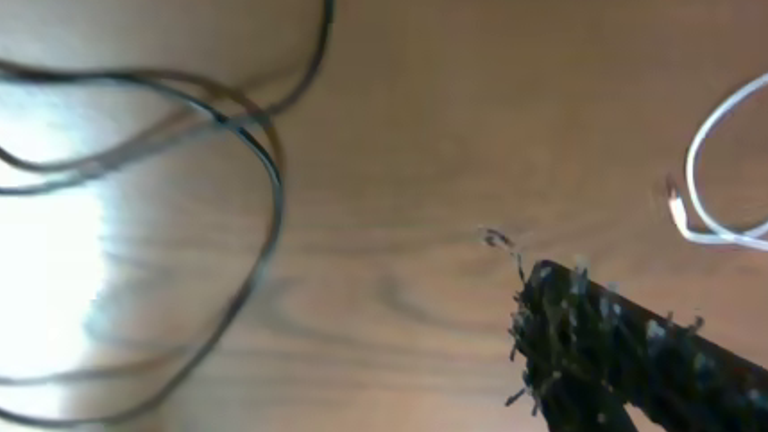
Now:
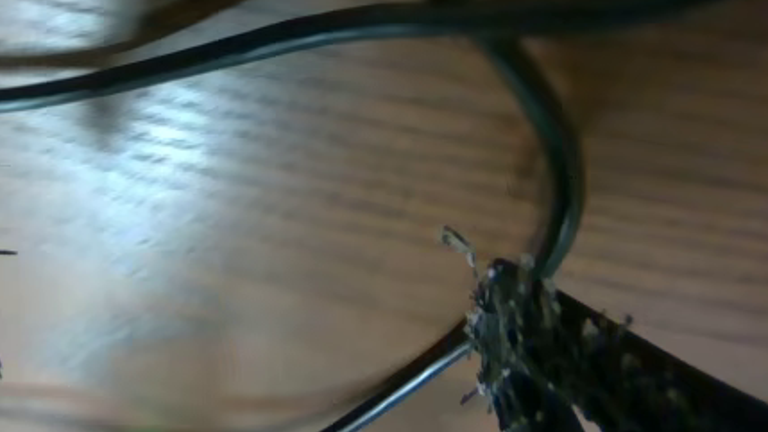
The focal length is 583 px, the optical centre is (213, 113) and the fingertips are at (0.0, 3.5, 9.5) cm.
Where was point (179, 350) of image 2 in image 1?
[118, 317]
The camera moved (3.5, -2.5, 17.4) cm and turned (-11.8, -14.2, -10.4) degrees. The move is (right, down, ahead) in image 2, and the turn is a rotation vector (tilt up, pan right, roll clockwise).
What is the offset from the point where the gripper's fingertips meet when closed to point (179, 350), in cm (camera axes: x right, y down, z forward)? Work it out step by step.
Match in image 1: (118, 317)
Lens distortion: small
Without the rotation = (118, 317) rotated by (11.8, 14.2, 10.4) degrees = (242, 181)
Disparity in y = 181 - 350 = -169 px
Pixels from centre = 181 - 113 = 68 px
Depth = (focal length * move down - pixels from centre * move ahead) / disparity = (583 * (-2.5) - 68 * 17.4) / (-169) = (-1457.5 - 1183.2) / (-169) = -2640.7 / (-169) = 15.6 cm
Right of the camera = (x - centre x) * depth / focal length = (179 - 213) * 15.6 / 583 = -0.9 cm
Down from the camera = (y - centre y) * depth / focal length = (350 - 113) * 15.6 / 583 = 6.3 cm
Offset = (right, down, depth) - fingertips = (-0.9, 6.3, 15.6) - (0.0, 3.5, 9.5) = (-0.9, 2.8, 6.1) cm
Between the fingers? no
